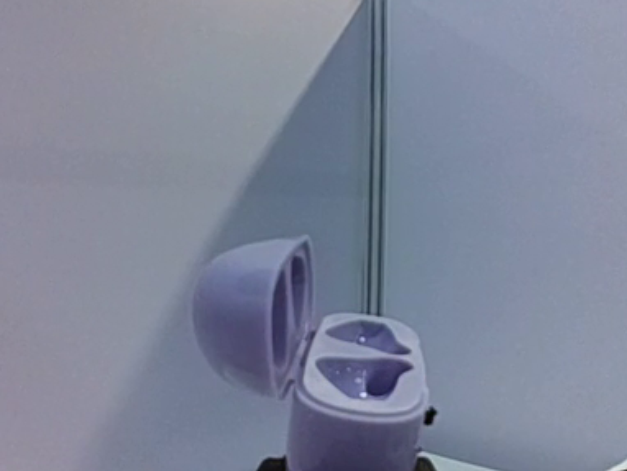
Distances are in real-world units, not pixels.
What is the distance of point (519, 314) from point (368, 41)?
60.5 centimetres

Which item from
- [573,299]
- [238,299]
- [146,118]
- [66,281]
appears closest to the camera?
[238,299]

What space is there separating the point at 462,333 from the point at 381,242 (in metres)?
0.242

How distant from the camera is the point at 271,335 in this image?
0.081m

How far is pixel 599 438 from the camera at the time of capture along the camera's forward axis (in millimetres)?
809

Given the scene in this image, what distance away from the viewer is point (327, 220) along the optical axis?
3.306 ft

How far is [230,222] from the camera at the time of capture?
32.77 inches

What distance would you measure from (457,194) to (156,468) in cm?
68.2

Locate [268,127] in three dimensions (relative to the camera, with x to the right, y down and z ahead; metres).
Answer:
(-0.073, -0.172, 0.880)

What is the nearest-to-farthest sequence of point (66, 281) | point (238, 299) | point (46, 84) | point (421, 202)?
point (238, 299) < point (46, 84) < point (66, 281) < point (421, 202)

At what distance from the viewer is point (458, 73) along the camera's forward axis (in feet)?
3.209

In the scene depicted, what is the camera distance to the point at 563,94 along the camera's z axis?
2.780ft

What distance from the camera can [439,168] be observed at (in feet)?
3.324

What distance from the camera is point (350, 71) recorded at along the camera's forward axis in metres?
1.037

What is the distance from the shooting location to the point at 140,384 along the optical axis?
71.9 centimetres

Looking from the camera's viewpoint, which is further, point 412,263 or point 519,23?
point 412,263

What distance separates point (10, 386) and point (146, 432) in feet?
0.700

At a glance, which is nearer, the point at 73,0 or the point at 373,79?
the point at 73,0

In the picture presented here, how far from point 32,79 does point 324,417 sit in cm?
64.0

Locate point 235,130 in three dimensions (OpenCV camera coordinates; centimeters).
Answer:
(-11.8, -15.7, 82.9)

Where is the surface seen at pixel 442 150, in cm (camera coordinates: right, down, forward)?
(23.8, -15.7, 100.9)

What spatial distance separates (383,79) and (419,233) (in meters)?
0.319

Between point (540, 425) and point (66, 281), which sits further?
point (540, 425)
